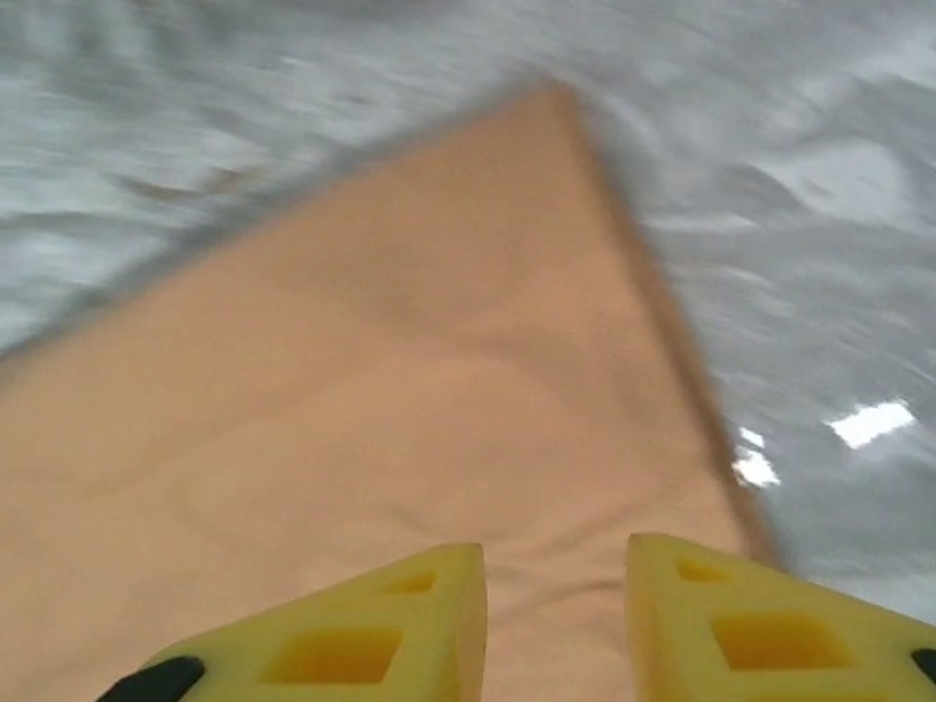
fingertips → the tan cloth seen at (439, 354) ... 10.8 cm
